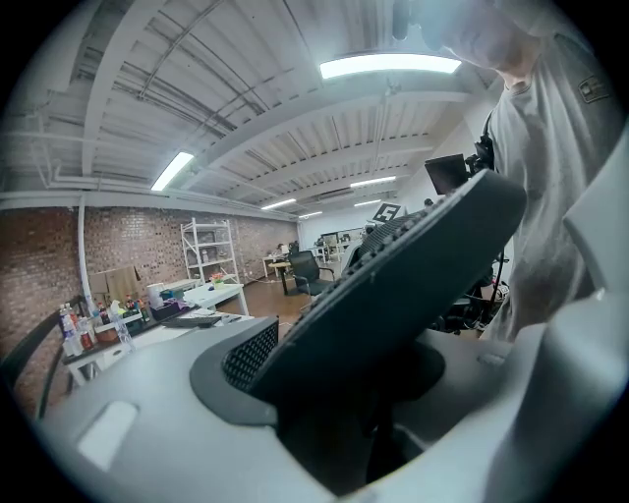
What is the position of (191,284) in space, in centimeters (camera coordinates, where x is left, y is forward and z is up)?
(244.9, 237.5, -69.8)

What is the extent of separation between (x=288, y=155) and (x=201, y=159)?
1.665m

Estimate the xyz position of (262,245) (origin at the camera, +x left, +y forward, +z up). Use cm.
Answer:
(198.6, 540.0, 15.1)

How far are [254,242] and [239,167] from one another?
9.140 ft

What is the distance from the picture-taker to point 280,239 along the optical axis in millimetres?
5926

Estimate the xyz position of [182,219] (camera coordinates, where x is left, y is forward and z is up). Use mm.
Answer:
(3077, 2710, 684)

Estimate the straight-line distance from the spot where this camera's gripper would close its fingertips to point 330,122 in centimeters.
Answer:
278.3

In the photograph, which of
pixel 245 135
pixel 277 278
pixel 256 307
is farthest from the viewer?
pixel 277 278

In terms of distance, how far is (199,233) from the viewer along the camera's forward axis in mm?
3058

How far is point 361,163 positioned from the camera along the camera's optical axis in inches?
140.45

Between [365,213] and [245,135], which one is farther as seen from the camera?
[365,213]

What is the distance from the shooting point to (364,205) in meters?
4.379

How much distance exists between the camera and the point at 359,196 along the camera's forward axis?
465.2 cm

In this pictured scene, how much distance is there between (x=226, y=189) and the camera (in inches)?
142.00

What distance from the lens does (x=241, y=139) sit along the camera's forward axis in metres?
1.694

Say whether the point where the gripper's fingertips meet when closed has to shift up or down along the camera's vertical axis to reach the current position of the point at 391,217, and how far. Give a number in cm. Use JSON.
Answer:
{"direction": "up", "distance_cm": 12.2}

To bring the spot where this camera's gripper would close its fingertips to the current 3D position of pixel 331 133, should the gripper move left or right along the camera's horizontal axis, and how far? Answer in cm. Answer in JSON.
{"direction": "right", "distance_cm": 27.7}

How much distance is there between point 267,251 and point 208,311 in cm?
486.0

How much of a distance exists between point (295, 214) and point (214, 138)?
3393 millimetres

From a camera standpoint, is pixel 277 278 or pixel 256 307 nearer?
pixel 256 307

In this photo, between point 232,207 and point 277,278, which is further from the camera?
point 277,278

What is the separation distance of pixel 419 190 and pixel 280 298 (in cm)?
477.5

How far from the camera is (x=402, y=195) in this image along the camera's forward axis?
14.631ft

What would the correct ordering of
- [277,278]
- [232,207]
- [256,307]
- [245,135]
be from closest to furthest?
1. [245,135]
2. [256,307]
3. [232,207]
4. [277,278]

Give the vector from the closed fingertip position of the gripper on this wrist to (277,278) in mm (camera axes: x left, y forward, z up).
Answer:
(1304, 4807, -955)

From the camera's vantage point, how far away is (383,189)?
4.456 metres

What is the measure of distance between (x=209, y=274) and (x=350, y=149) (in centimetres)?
437.9
